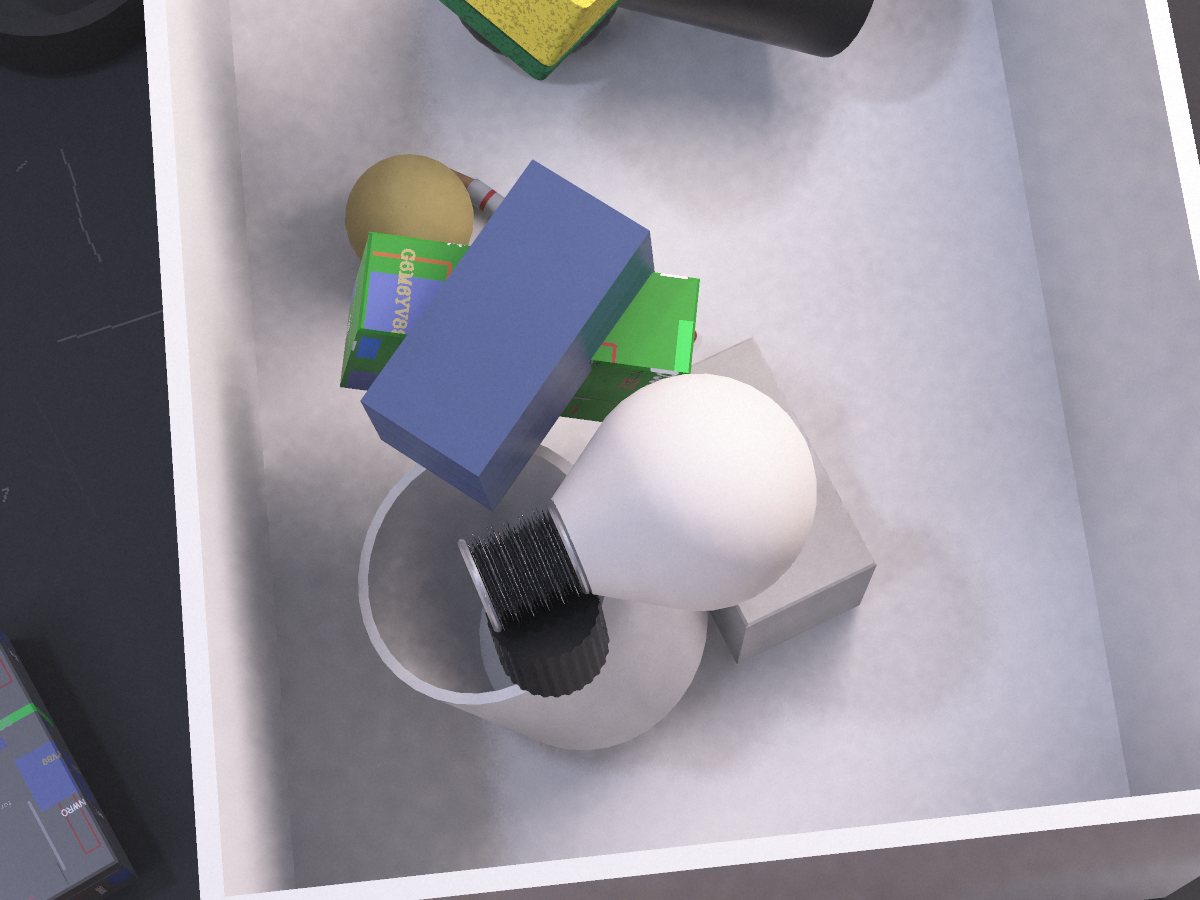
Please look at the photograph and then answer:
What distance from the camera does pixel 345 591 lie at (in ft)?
2.536

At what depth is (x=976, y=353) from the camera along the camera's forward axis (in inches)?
31.40

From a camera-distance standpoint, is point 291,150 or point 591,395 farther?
point 291,150

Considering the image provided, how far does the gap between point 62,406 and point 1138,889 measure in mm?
357

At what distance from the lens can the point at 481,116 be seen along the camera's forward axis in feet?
2.694

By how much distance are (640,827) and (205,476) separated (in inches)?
7.73

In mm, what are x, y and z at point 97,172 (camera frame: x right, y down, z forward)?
(-162, -89, 818)

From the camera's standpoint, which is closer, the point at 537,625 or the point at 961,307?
the point at 537,625

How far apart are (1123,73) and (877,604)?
0.604ft

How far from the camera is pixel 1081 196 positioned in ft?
2.425

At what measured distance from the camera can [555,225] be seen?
64.1cm

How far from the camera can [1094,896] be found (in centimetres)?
72.7

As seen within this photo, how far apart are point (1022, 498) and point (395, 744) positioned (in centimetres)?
20.6

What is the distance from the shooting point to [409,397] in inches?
24.85

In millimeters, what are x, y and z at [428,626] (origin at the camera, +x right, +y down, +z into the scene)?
(-49, 50, 724)

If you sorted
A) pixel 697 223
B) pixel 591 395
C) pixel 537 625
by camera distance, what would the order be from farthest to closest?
1. pixel 697 223
2. pixel 591 395
3. pixel 537 625

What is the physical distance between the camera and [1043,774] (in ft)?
2.485
